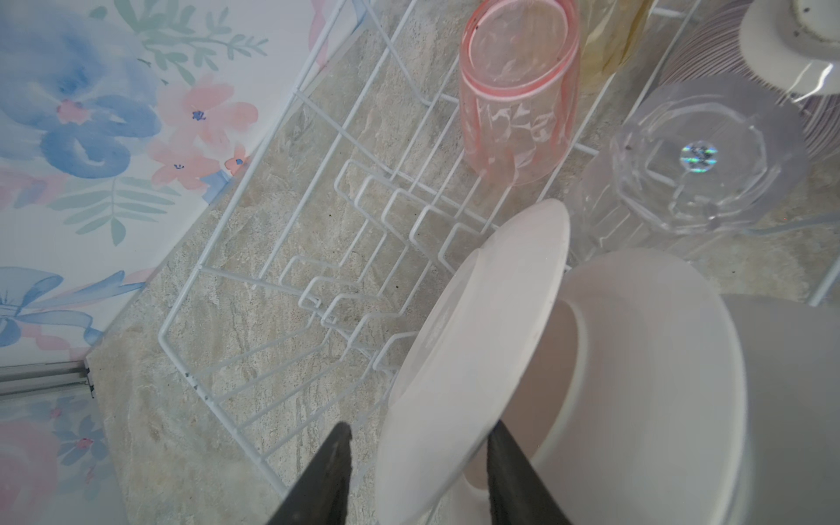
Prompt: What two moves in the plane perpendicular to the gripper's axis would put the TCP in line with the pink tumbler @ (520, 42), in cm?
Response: The gripper should go 6 cm to the right and 12 cm up.

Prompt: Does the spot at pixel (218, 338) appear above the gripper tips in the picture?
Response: Yes.

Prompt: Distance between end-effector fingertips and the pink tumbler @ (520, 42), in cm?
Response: Looks like 19 cm.

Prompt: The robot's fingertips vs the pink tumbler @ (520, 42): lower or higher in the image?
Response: In the image, the robot's fingertips appear lower than the pink tumbler @ (520, 42).

